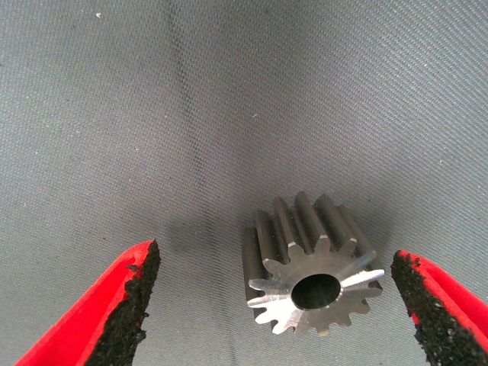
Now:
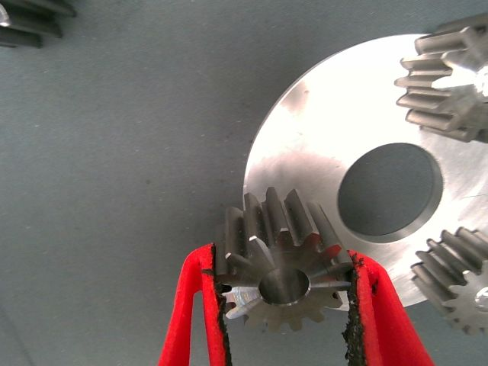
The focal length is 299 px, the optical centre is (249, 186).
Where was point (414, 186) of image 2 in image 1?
out of view
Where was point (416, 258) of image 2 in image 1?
out of view
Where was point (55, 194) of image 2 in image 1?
[360, 153]
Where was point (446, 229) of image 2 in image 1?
out of view
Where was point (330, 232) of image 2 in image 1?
on the gripper
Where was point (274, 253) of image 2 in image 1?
moved
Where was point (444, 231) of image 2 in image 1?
out of view
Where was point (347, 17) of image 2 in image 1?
out of view
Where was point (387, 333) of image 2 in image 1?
on the gripper
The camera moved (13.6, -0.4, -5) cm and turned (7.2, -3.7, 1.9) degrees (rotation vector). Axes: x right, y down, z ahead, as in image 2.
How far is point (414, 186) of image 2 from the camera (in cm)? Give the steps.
Same point in image 1: out of view, so can't triangulate
Depth by eye ≈ 14.9 cm
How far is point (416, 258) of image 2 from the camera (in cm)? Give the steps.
Same point in image 1: out of view, so can't triangulate
Depth by eye ≈ 15.8 cm
